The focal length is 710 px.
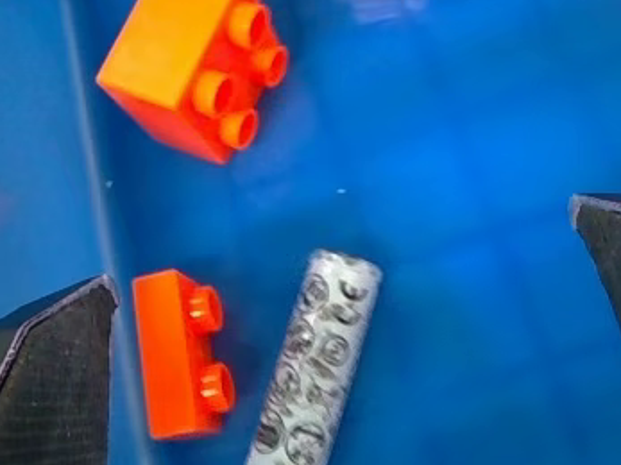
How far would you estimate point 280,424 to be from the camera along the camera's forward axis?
0.135 meters

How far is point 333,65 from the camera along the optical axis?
0.163 m

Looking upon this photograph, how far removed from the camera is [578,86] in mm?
148

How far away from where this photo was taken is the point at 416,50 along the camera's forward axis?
6.25 inches

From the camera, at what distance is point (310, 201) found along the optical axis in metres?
0.155

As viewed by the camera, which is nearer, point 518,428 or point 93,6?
point 518,428

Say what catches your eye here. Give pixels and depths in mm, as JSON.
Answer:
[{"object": "orange block", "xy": [176, 353], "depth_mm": 139}]

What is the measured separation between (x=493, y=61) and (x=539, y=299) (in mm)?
53

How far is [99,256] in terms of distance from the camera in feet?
0.503

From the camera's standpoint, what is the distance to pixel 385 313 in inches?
5.68

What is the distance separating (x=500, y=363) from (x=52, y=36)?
4.54 inches

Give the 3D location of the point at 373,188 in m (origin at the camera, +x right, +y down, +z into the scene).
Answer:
(0.013, -0.009, 0.153)

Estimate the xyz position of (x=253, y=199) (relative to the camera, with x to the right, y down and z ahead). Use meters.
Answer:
(-0.013, -0.007, 0.159)

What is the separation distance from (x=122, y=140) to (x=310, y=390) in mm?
77

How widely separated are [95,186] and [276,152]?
0.042 metres

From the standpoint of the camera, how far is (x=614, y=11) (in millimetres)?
150
